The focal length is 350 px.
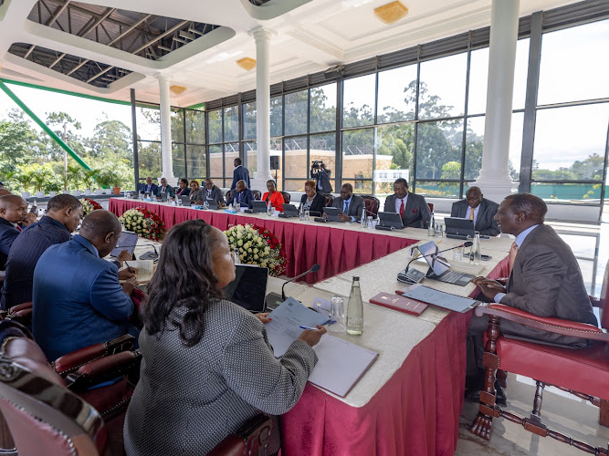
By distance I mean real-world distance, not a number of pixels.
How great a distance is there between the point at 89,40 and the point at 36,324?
985 centimetres

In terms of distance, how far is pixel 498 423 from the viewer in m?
1.92

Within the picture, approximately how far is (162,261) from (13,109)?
16.9m

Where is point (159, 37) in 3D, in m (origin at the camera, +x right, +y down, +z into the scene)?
(-3.76, -4.93, 8.87)

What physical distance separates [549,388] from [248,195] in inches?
225

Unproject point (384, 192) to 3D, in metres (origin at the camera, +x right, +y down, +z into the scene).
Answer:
(2.15, -0.95, 9.36)

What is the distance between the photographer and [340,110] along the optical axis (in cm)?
971

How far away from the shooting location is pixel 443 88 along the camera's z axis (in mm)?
7962

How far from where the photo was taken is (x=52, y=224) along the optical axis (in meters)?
2.01

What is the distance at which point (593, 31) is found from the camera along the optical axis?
6.36m

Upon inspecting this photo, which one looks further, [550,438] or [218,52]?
[218,52]

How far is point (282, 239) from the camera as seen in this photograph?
186 inches

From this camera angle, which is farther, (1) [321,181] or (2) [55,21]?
(2) [55,21]

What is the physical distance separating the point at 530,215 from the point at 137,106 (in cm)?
1479

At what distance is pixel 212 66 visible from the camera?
9.90 meters

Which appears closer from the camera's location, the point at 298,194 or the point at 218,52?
the point at 218,52

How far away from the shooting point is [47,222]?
2.00m

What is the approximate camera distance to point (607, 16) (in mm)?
6189

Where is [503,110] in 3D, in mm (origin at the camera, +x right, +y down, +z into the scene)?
(3192, -1886, 5646)

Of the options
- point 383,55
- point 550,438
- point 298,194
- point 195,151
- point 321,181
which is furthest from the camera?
point 195,151

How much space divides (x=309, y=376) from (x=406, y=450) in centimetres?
51

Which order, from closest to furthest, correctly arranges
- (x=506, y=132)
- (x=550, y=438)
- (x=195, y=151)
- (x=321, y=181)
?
(x=550, y=438) < (x=506, y=132) < (x=321, y=181) < (x=195, y=151)

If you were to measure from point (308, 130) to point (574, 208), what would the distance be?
6.86 meters
